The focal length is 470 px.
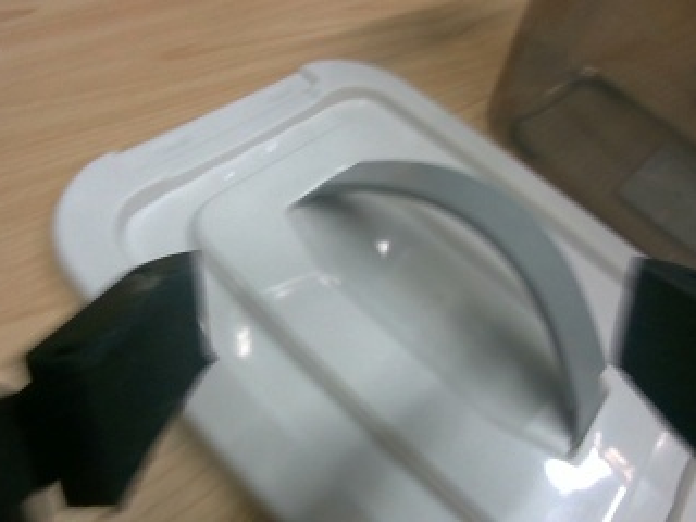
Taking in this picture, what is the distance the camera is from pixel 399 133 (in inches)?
8.88

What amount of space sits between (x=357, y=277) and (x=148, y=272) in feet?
0.33

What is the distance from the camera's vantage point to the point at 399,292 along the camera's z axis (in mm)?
176

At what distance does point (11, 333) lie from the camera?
0.14 meters

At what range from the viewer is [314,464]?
0.455 ft

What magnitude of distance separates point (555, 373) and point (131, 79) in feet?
0.70

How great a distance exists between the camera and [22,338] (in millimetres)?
144

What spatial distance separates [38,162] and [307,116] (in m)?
0.11

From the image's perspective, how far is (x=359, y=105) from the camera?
9.12 inches

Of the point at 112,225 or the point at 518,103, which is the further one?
the point at 518,103

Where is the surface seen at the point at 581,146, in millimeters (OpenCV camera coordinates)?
(110, -54, 217)

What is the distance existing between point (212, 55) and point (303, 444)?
188 millimetres

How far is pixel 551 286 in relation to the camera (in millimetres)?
133

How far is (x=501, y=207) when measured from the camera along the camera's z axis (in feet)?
0.45

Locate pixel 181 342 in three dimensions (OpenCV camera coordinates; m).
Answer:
(-0.028, 0.014, 0.081)

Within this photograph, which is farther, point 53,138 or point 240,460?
point 53,138

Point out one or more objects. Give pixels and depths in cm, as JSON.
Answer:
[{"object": "handle", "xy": [516, 251], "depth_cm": 13.2}, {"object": "lid", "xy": [122, 196], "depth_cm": 16.5}]

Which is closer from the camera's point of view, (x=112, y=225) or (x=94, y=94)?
(x=112, y=225)
